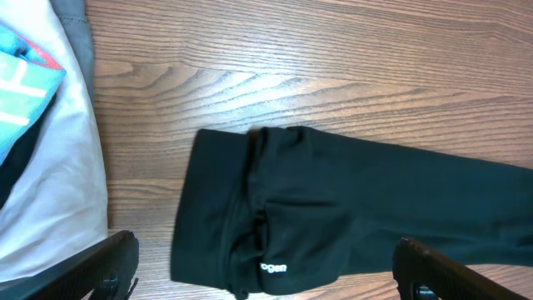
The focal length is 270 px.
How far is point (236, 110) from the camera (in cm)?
31.2
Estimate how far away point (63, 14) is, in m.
0.237
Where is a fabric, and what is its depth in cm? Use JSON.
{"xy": [306, 198], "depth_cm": 33.7}
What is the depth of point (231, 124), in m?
0.312
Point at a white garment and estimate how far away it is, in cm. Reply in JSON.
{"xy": [54, 209], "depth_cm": 22.5}
